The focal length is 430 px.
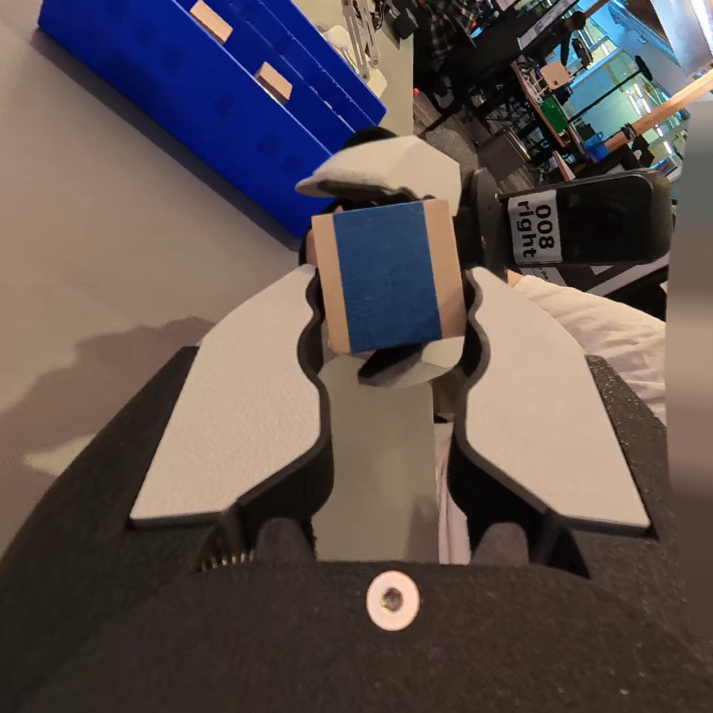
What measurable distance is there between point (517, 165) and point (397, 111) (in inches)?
140.06

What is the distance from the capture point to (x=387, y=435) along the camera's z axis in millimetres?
426

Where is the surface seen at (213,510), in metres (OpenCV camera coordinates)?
(-0.020, 0.021, 0.068)

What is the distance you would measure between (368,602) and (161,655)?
22mm

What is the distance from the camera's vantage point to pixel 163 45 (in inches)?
12.44

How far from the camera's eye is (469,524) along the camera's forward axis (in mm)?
432

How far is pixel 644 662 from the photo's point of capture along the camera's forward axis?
4.7 cm

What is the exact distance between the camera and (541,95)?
4.260m

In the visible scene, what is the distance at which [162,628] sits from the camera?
5.3 cm

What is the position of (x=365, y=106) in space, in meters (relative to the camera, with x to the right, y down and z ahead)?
(0.015, -0.320, 0.511)

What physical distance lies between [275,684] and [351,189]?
0.115 meters

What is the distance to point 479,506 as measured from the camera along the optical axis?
0.249 feet

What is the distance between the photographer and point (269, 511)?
0.237 ft

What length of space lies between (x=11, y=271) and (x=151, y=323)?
7.7 cm

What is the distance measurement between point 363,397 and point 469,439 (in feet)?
1.146

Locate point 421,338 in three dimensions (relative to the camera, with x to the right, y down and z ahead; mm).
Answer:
(19, -6, 119)

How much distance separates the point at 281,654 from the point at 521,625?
0.085 feet

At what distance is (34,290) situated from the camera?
26.4cm
